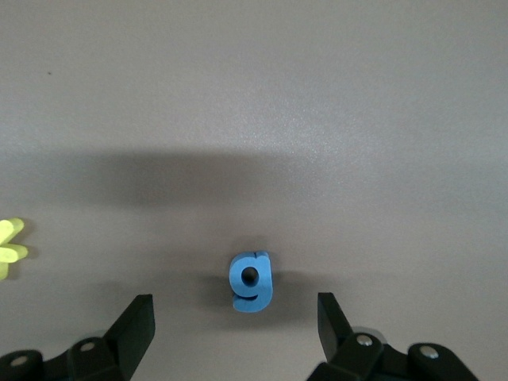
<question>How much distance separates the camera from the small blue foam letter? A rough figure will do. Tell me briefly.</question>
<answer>About 18cm from the camera.</answer>
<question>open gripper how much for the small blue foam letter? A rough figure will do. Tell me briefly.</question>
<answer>Probably around 2cm.</answer>
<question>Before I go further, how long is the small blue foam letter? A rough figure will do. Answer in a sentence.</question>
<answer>I'd put the small blue foam letter at 3cm.</answer>
